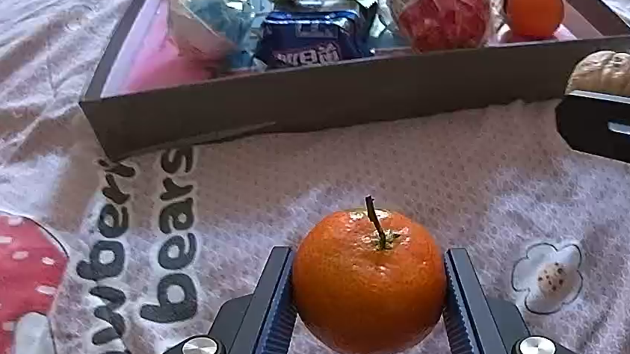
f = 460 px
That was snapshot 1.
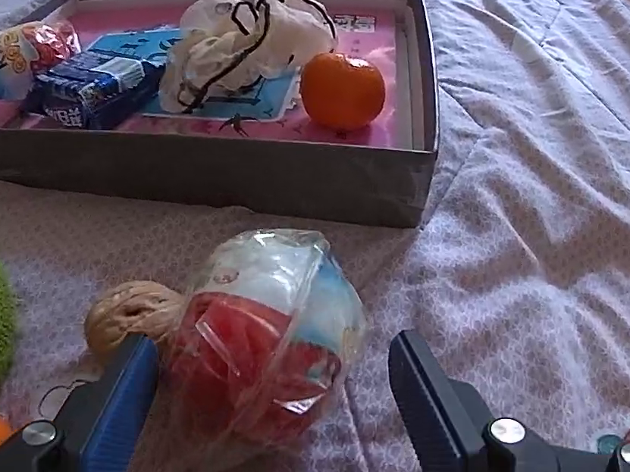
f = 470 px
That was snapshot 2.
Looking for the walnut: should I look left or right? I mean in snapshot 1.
Right
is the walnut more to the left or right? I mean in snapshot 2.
Left
